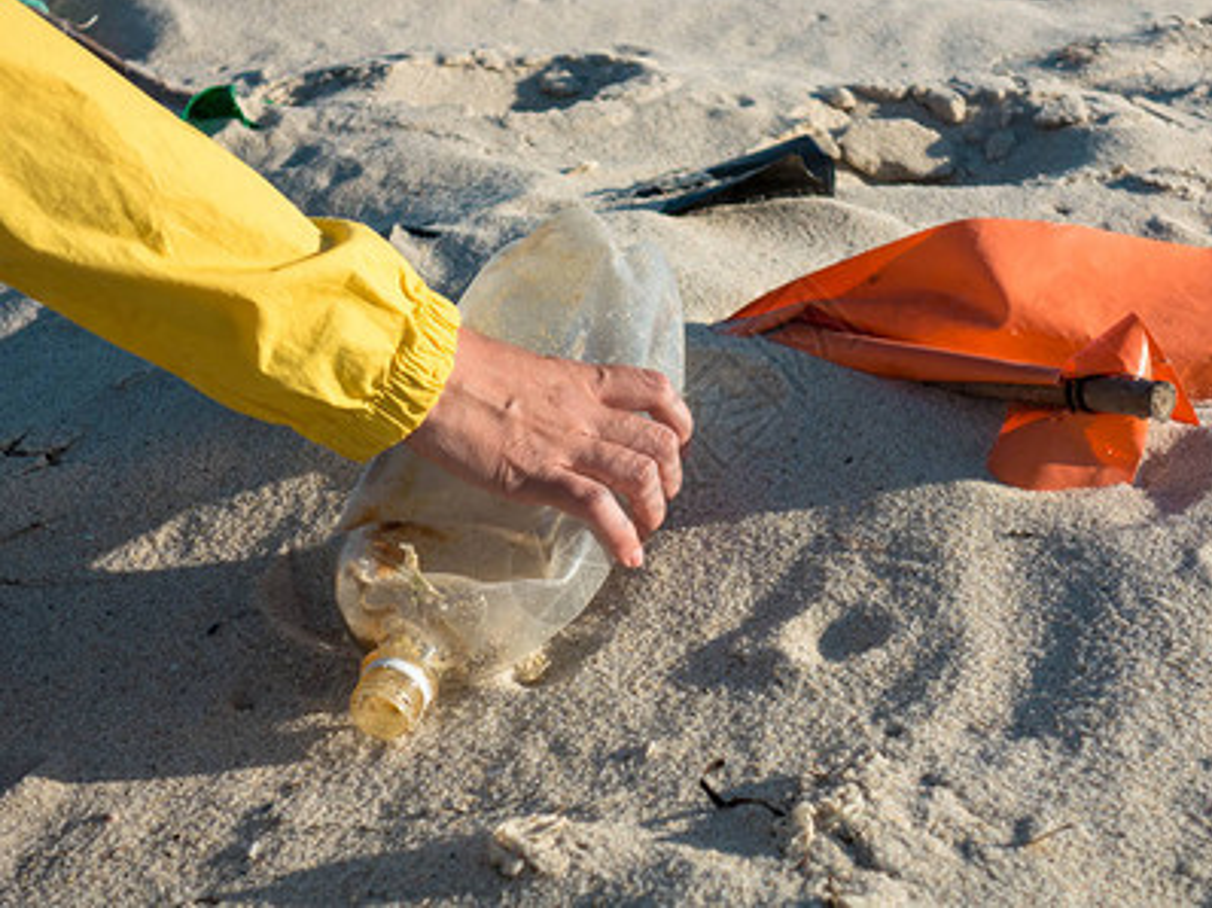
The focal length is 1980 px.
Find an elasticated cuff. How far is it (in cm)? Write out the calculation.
Location: (403, 385)
Edges: (354, 458), (455, 306)
Span in the image = √((455 − 354)² + (458 − 306)²) = 182 px
Physical span ≈ 8.5 cm
Depth = focal length × physical span ÷ span in the image = 1980 × 8.5 ÷ 182 = 92.5 cm
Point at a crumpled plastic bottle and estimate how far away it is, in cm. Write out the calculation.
Location: (482, 540)
Edges: (373, 735), (610, 242)
Span in the image = √((610 − 373)² + (735 − 242)²) = 547 px
Physical span ≈ 28.7 cm
Depth = focal length × physical span ÷ span in the image = 1980 × 28.7 ÷ 547 = 103.9 cm
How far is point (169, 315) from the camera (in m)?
0.876
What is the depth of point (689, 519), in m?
1.103
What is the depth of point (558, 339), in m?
1.134
